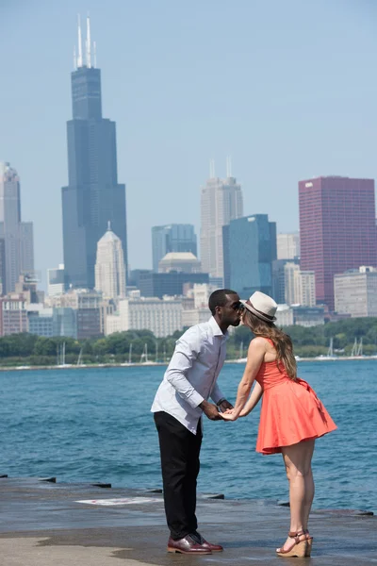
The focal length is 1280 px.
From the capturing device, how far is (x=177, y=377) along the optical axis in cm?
801

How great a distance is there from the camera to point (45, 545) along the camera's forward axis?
25.5 feet

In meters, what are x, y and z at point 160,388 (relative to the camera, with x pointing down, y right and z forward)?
(0.68, -0.18, 8.20)

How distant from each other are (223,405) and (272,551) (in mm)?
1015

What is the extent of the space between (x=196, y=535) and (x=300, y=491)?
0.70 m

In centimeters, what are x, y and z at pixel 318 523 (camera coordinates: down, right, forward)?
(178, 96, 948)

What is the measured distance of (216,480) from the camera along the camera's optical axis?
1003 inches

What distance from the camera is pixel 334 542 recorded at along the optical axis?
325 inches

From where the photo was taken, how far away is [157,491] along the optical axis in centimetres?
1205

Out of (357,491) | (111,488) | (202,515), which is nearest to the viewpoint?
(202,515)

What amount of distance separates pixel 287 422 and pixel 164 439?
2.70ft

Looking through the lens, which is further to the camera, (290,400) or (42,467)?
(42,467)

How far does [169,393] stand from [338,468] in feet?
67.1

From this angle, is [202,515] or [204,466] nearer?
[202,515]

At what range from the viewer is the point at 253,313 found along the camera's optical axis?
7988mm

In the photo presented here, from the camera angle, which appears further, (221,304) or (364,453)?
(364,453)

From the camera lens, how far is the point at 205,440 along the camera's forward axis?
3969 cm

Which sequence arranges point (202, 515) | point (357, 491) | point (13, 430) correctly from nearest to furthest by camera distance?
point (202, 515) < point (357, 491) < point (13, 430)

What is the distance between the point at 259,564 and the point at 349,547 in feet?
3.17

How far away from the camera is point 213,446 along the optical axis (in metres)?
36.3

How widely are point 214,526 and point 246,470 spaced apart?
61.8 ft

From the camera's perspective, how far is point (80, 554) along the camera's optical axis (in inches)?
292

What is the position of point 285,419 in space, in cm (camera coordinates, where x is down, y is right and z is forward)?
(84, 60, 789)
